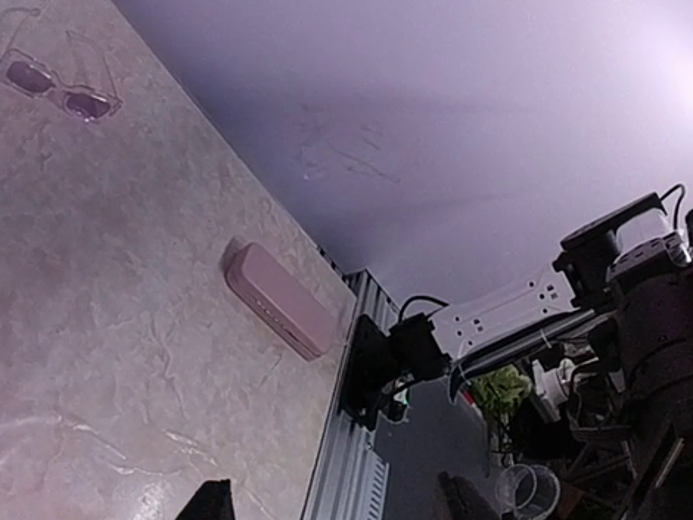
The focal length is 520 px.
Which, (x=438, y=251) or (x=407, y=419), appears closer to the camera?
(x=407, y=419)

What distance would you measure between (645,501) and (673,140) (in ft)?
2.466

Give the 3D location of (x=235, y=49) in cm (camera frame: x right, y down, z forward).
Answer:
(-17.2, -32.7, 75.2)

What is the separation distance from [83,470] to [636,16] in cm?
86.1

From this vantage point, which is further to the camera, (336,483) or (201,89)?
(201,89)

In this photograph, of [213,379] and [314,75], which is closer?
[213,379]

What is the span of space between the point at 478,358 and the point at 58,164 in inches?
31.54

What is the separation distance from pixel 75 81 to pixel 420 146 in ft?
1.667

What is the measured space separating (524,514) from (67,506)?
867 millimetres

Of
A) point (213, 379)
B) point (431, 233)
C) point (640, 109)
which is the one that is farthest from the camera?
point (431, 233)

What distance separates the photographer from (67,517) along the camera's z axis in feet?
1.015

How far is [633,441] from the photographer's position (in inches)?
7.63

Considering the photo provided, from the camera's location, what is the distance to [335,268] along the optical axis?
35.36 inches

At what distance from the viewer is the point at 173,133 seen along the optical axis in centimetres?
64.4

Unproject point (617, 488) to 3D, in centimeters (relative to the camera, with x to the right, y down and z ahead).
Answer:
(200.4, 169.3, 324.8)

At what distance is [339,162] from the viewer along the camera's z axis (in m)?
0.828

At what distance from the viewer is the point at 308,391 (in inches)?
24.74

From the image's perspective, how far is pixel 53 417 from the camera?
0.343 metres

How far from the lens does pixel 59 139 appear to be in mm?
470

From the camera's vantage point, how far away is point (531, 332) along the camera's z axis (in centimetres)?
91.7

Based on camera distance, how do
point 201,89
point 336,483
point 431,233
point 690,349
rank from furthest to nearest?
point 431,233, point 201,89, point 336,483, point 690,349

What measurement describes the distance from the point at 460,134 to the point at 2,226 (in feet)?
2.086

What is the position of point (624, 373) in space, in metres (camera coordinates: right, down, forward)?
(0.133, 0.055, 0.222)
